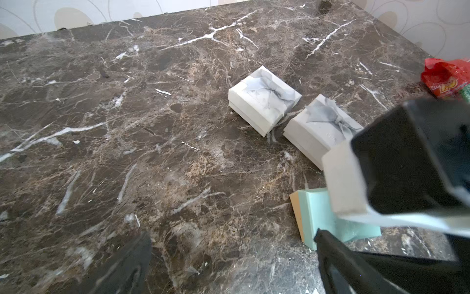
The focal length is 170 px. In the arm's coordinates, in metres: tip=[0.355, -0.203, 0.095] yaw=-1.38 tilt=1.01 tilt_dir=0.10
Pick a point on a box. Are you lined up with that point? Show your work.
Box: at (255, 104)
Going straight down, the gripper lands at: (221, 243)
Offset right in the picture ≈ 0.035 m
Offset up in the picture ≈ 0.144 m
Picture right, in the arm's axes = (cos(yaw), sin(yaw)) = (cos(-1.38), sin(-1.38)) = (0.190, -0.982)
Picture up, in the arm's axes = (-sin(yaw), cos(yaw)) = (0.982, 0.190)
Move = offset right × picture right + offset up × picture up = 0.035 × (0.190, -0.982) + 0.144 × (0.982, 0.190) = (0.148, -0.007) m
New position = tip + move = (0.355, -0.203) + (0.148, -0.007) = (0.503, -0.210) m
Distance to move = √(0.148² + (-0.007)²) = 0.148 m
Lined up (within 0.02 m)? 0.148 ≥ 0.02, so no
